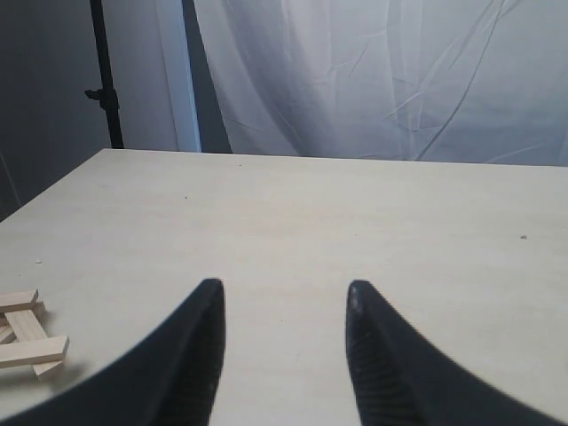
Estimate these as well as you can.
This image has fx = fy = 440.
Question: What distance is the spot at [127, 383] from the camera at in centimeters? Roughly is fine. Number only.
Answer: 7

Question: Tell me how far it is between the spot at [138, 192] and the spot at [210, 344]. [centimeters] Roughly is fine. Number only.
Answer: 53

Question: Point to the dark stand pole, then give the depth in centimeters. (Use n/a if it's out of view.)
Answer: [105, 74], 81 centimetres

